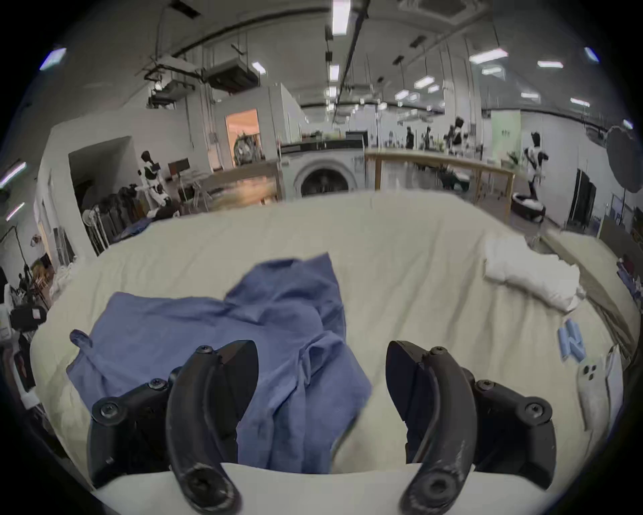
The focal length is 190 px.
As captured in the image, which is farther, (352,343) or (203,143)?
(203,143)

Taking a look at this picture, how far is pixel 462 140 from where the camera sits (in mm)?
2616

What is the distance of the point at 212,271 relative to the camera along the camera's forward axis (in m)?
0.410

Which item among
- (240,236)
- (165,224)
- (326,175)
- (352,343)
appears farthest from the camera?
(326,175)

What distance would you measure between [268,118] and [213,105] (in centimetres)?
208.6

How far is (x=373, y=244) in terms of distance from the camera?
441 mm

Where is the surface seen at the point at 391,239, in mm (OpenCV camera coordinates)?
(176, -45, 454)

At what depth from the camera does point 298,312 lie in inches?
10.37

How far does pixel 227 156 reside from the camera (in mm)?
5314

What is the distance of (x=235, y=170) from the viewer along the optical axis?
4.322 feet

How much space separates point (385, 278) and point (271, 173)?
137.4 cm

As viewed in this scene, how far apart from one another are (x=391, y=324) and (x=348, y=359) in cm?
8.8

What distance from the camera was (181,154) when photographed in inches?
164.48

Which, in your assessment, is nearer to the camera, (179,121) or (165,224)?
(165,224)

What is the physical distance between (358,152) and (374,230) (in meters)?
0.947

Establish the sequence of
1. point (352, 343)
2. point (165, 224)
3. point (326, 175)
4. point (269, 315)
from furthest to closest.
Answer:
point (326, 175) > point (165, 224) > point (269, 315) > point (352, 343)

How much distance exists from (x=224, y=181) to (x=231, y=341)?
1521 millimetres

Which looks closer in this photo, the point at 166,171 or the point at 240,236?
the point at 240,236

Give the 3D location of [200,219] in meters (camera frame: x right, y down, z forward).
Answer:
(-0.585, -0.185, 0.790)

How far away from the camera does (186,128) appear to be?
4.078m

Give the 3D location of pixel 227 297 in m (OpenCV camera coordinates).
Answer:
(-0.166, 0.071, 0.307)

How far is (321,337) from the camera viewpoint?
0.758 feet

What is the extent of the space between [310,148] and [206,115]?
19.361 feet
